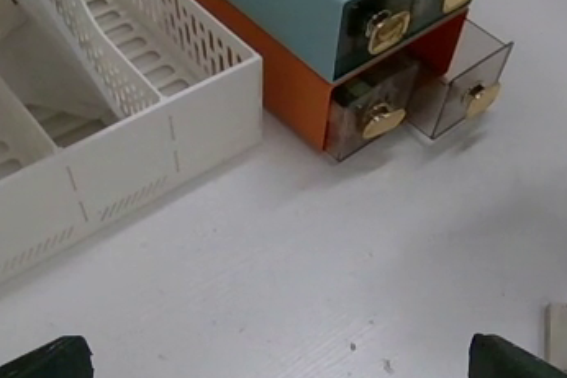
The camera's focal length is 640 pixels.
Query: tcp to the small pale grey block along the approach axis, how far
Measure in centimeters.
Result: around 19 cm
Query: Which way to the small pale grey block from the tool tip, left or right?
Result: right
